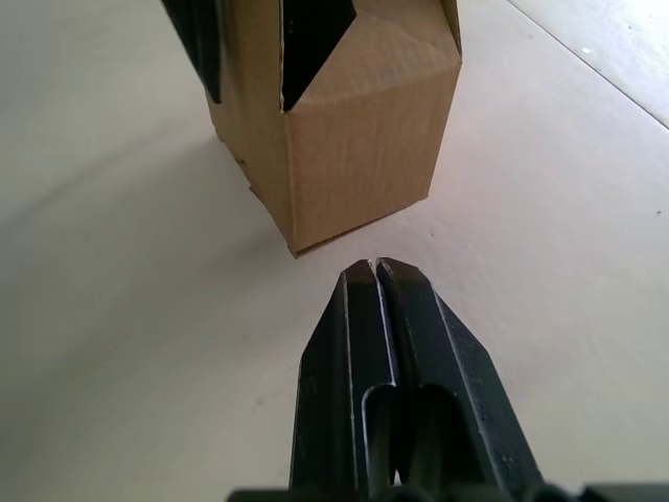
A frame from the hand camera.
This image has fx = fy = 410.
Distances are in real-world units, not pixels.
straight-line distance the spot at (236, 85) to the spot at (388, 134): 5.9 centimeters
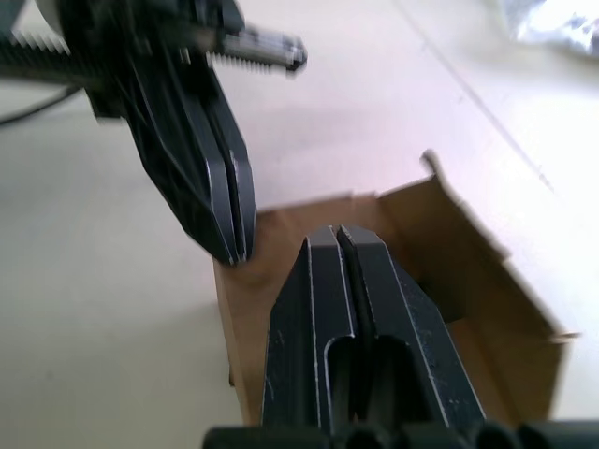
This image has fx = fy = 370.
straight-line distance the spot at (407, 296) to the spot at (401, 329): 0.7 centimeters
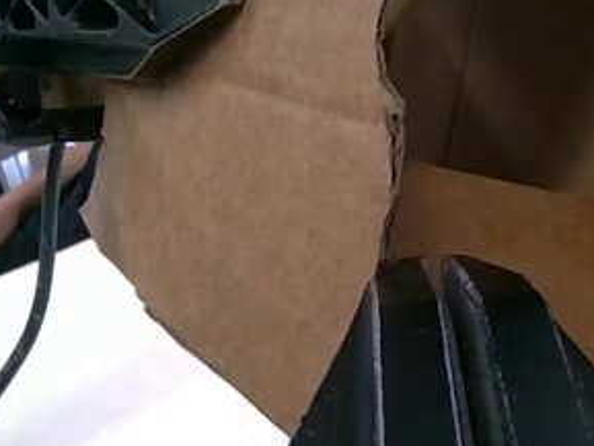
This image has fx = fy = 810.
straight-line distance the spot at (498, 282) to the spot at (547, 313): 0.7 centimeters
